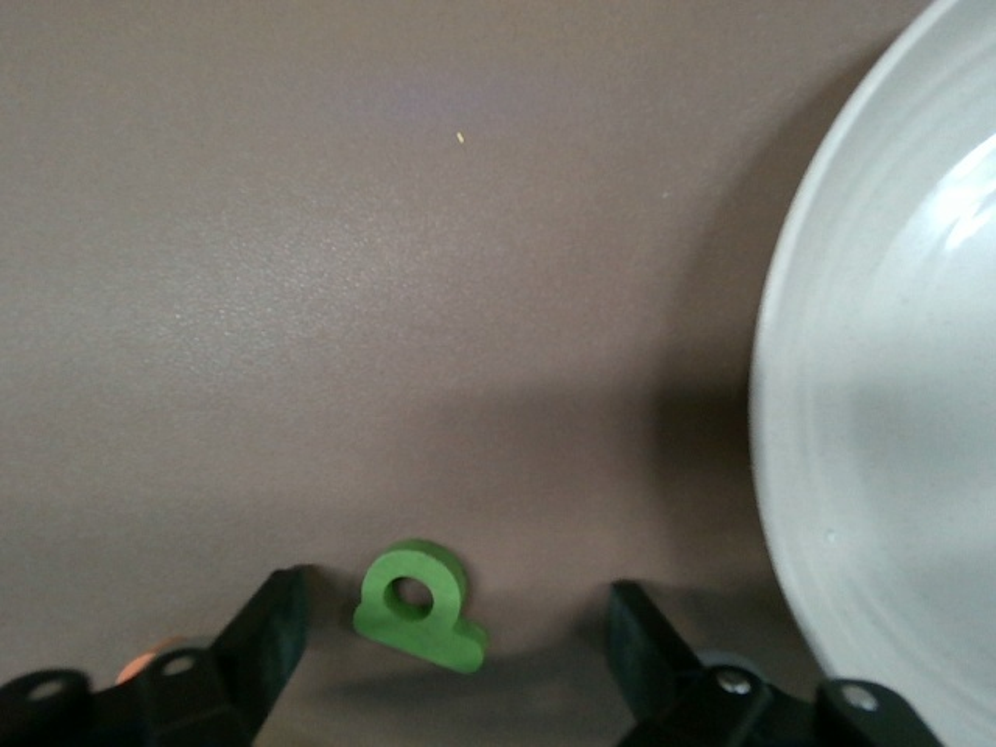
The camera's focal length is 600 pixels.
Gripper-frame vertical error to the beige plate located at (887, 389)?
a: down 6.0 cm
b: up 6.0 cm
b
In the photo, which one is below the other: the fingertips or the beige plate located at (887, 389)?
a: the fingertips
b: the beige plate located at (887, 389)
a
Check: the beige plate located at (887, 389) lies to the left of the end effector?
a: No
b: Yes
a
